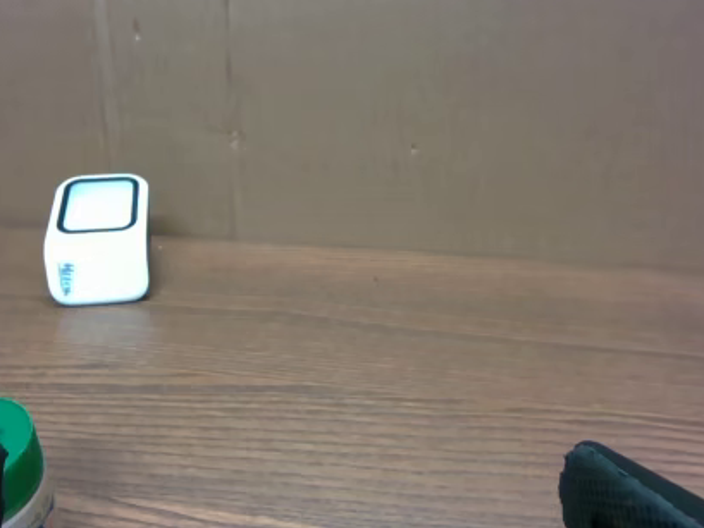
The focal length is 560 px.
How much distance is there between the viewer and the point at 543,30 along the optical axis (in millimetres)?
539

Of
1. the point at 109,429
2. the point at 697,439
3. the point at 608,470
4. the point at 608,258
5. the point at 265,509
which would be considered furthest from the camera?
the point at 608,258

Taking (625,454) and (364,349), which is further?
(364,349)

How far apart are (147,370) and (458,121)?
38.5 centimetres

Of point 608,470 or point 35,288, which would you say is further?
point 35,288

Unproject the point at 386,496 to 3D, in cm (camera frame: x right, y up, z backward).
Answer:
(1.9, -13.4, -32.5)

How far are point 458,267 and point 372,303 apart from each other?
130 mm

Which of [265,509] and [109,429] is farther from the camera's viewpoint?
[109,429]

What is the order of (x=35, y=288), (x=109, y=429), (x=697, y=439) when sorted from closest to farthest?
1. (x=109, y=429)
2. (x=697, y=439)
3. (x=35, y=288)

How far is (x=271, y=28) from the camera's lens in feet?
1.82

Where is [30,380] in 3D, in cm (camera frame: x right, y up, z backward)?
(-24.0, -8.8, -39.3)

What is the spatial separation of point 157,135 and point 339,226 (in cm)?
22.9

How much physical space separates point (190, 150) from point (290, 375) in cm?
31.5

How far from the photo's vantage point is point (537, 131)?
0.58m

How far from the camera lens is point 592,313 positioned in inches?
21.13

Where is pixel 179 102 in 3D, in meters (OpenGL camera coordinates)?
(-0.187, 0.176, -0.590)

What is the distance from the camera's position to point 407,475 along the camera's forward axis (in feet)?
1.11

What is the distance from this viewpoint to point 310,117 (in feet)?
1.93

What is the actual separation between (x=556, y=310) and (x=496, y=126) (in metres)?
0.19

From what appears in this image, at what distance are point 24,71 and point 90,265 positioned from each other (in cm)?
27.8

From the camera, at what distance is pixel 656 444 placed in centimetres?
38.1

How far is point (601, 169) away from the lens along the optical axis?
589 millimetres

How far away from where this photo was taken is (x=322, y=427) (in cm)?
37.3
